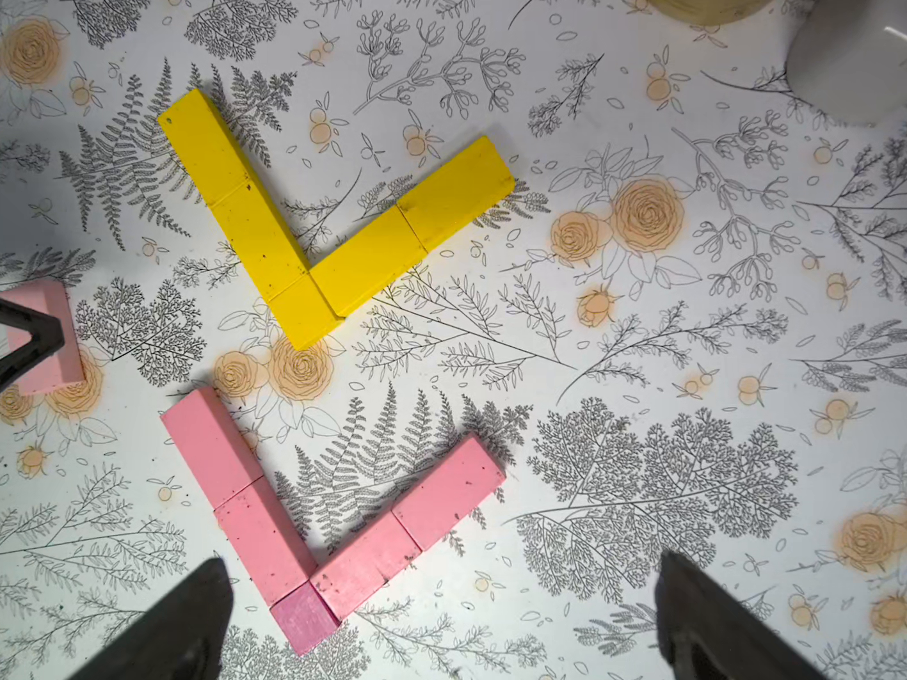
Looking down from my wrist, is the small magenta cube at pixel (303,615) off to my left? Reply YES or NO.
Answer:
YES
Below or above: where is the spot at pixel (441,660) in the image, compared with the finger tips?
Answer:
The spot at pixel (441,660) appears below the finger tips in the image.
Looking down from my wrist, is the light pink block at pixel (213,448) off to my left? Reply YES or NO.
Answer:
YES
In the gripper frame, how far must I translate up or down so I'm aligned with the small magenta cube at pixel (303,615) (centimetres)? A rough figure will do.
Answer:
The gripper should go 16 cm down.
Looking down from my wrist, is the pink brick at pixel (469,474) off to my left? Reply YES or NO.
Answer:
NO
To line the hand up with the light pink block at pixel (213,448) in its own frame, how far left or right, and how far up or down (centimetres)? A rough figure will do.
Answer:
Go 13 cm left and 8 cm down.
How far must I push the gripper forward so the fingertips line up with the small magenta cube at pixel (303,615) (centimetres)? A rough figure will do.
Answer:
About 9 cm.
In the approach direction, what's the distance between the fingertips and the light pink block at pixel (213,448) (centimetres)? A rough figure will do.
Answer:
Looks like 13 cm.
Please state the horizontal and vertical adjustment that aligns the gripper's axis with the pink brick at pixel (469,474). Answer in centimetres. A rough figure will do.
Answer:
It's 2 cm right and 8 cm down.
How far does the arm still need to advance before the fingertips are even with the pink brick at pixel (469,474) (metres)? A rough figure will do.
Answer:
It's 0.12 m.
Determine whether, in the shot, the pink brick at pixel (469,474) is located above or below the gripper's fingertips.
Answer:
The pink brick at pixel (469,474) appears above the gripper's fingertips in the shot.
